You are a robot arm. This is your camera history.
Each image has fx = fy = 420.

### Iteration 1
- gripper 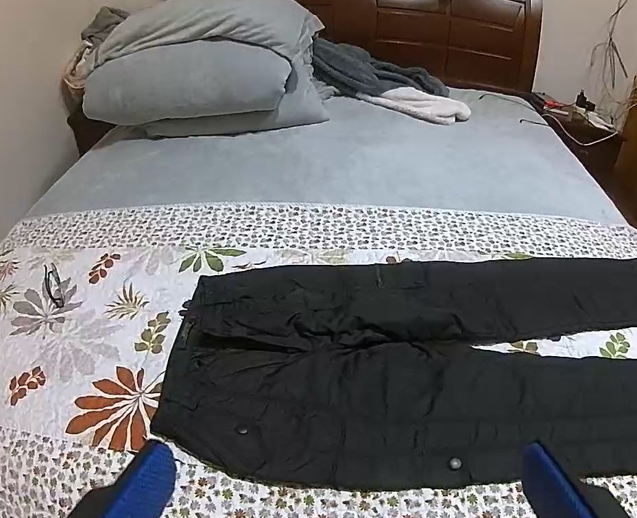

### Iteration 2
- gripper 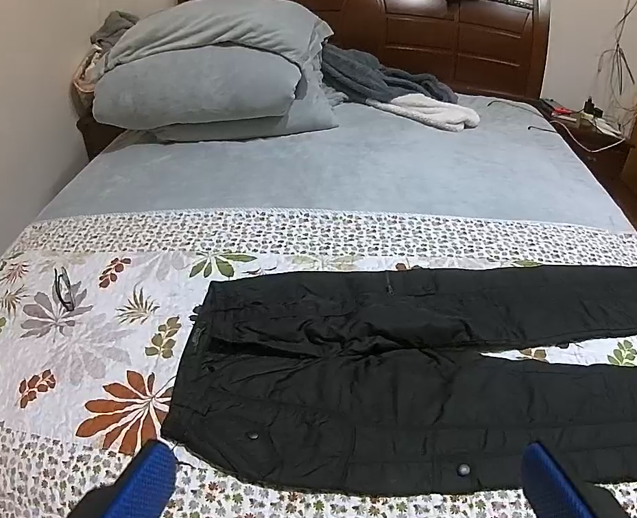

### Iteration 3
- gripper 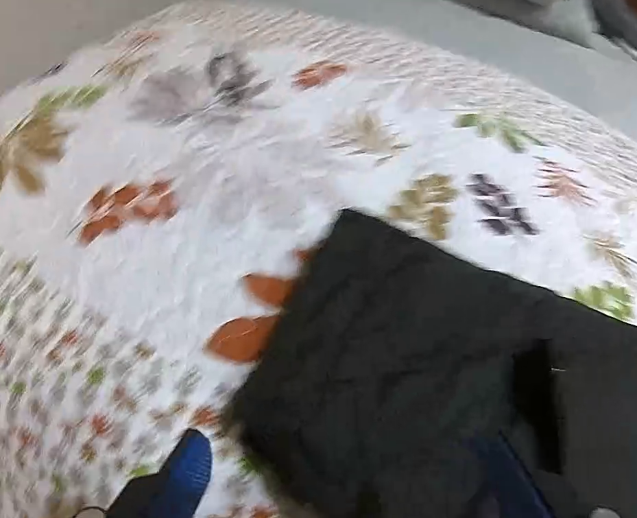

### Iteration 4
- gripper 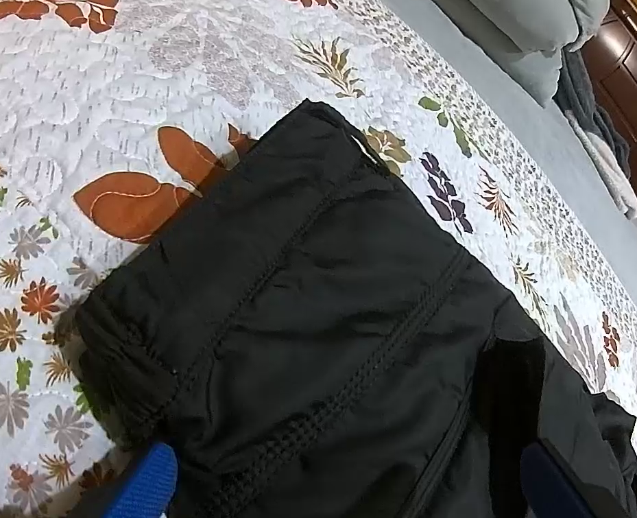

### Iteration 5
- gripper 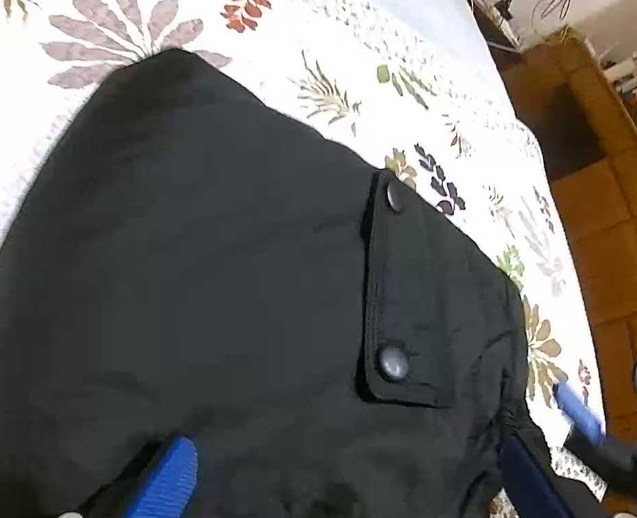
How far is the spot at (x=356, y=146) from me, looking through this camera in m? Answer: ~0.37 metres
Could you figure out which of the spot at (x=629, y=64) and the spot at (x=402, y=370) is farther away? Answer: the spot at (x=629, y=64)
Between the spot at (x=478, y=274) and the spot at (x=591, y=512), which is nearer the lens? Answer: the spot at (x=591, y=512)
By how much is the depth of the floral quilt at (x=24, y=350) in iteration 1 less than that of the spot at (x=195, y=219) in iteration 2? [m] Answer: 0.37 metres
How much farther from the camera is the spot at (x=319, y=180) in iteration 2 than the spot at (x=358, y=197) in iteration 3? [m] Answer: 0.78 metres
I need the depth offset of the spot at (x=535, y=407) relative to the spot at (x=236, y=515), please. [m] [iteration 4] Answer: ~0.04 metres
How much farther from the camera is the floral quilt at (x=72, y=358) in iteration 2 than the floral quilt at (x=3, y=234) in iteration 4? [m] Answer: 0.51 metres
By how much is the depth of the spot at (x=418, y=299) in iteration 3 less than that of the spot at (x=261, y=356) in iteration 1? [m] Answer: 0.39 metres
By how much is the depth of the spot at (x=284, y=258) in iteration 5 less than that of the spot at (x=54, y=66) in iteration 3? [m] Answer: 0.29 metres
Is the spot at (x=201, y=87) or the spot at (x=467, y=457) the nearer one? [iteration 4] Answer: the spot at (x=467, y=457)
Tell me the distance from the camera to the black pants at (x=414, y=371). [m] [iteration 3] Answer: ~0.20 metres
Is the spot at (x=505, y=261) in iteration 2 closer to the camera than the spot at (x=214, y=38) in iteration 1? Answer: yes
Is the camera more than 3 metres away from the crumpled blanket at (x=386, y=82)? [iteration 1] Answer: no
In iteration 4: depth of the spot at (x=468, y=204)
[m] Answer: ~0.38 metres
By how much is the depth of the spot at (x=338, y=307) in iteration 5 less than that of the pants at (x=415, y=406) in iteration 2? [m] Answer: 0.35 metres
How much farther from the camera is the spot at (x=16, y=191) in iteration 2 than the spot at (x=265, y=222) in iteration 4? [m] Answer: 1.35 metres
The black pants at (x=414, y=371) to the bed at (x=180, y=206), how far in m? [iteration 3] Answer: ~0.21 metres
